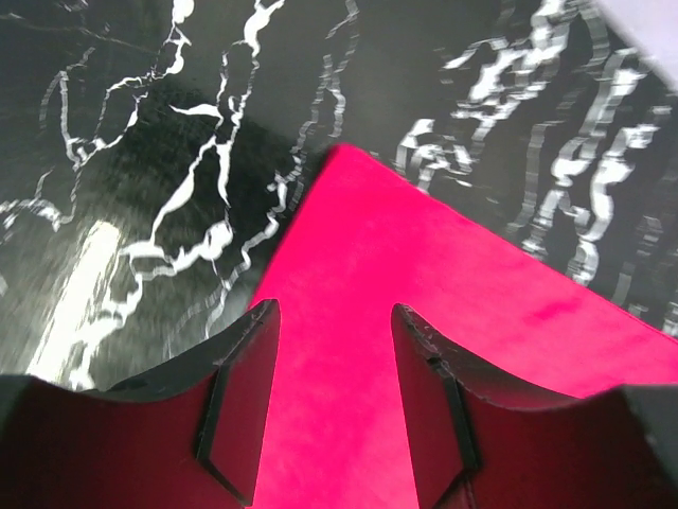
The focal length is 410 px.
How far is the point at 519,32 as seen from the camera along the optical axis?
9.96 inches

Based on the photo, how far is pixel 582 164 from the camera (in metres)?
0.29

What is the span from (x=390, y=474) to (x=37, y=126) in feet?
0.92

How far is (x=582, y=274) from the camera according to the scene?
30.6 centimetres

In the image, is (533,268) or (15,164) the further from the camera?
(533,268)

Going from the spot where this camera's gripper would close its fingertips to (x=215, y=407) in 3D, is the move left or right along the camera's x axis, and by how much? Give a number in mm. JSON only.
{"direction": "left", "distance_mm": 21}

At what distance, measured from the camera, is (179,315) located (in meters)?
0.21

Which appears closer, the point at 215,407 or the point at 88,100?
the point at 215,407

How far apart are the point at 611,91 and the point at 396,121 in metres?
0.17

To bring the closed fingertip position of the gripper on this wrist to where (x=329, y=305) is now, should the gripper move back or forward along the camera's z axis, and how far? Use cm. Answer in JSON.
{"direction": "forward", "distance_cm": 9.1}

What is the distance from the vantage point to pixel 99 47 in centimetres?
18.2

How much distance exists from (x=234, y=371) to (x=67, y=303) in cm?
15.3

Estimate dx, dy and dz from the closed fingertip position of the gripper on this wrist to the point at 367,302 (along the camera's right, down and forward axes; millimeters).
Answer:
(18, 7, 99)

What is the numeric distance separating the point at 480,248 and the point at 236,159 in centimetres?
16.1

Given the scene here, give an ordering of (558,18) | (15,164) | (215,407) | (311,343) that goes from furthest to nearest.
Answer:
(558,18), (311,343), (15,164), (215,407)

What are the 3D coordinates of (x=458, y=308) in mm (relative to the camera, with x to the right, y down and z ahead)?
(77, 32, 271)

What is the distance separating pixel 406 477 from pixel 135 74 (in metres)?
0.29

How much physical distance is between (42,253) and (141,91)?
0.09 metres

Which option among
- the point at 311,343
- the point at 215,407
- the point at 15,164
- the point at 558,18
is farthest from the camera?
the point at 558,18

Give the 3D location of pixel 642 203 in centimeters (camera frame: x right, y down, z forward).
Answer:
(23.3, -4.3, 31.5)

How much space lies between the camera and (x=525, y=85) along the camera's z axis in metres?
0.26

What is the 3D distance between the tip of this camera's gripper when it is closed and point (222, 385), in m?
0.07

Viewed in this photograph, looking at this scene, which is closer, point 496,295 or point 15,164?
point 15,164

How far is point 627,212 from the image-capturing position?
1.021ft

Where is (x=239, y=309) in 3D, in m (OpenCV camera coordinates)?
(-0.054, 0.027, 0.224)

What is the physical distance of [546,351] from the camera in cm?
30.5

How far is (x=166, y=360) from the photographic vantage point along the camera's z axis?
0.704ft
